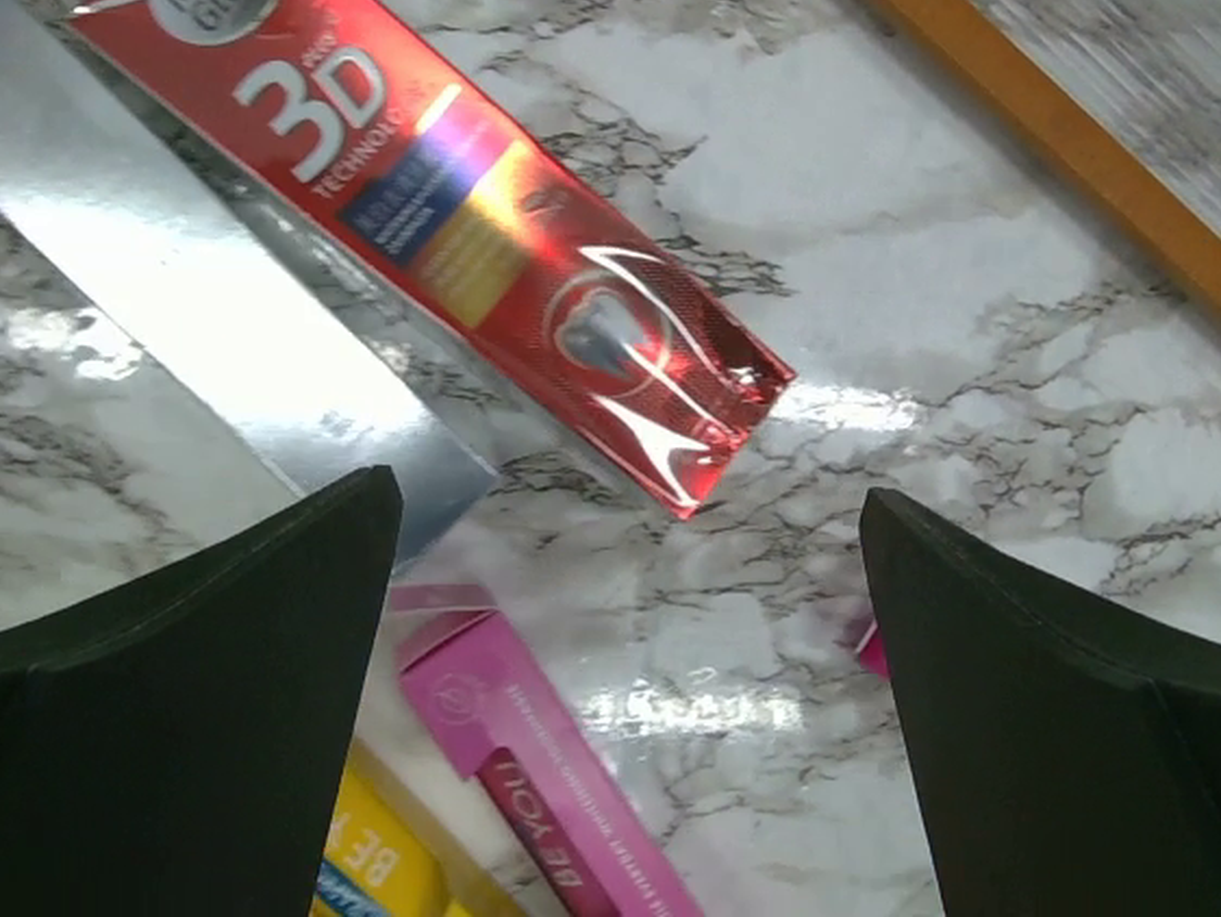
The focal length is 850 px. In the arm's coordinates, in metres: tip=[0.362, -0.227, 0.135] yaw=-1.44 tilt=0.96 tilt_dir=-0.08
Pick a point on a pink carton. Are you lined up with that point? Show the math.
Pink carton: at (474, 687)
Spot straight below the gripper: (529, 486)
Error right in the image ~ -0.019 m
Error up in the image ~ -0.051 m
Image right, in the arm's axes = (cos(yaw), sin(yaw)) = (cos(-1.44), sin(-1.44)) = (0.130, -0.991)
Image up, in the arm's axes = (-sin(yaw), cos(yaw)) = (0.991, 0.130)
Move = error right * image right + error up * image up = -0.019 * (0.130, -0.991) + (-0.051) * (0.991, 0.130) = (-0.053, 0.012) m
New position = tip + move = (0.362, -0.227) + (-0.053, 0.012) = (0.309, -0.215) m
Length of the move = sqrt((-0.053)**2 + 0.012**2) = 0.054 m
Lined up (within 0.02 m)? 0.054 >= 0.02, so no
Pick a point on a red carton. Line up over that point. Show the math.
Red carton: at (229, 16)
Spot straight below the gripper: (529, 486)
Error right in the image ~ -0.080 m
Error up in the image ~ 0.116 m
Image right, in the arm's axes = (cos(yaw), sin(yaw)) = (cos(-1.44), sin(-1.44)) = (0.130, -0.991)
Image up, in the arm's axes = (-sin(yaw), cos(yaw)) = (0.991, 0.130)
Move = error right * image right + error up * image up = -0.080 * (0.130, -0.991) + 0.116 * (0.991, 0.130) = (0.105, 0.094) m
New position = tip + move = (0.362, -0.227) + (0.105, 0.094) = (0.467, -0.133) m
Length of the move = sqrt(0.105**2 + 0.094**2) = 0.141 m
Lined up to begin with (within 0.02 m)? 0.141 >= 0.02, so no
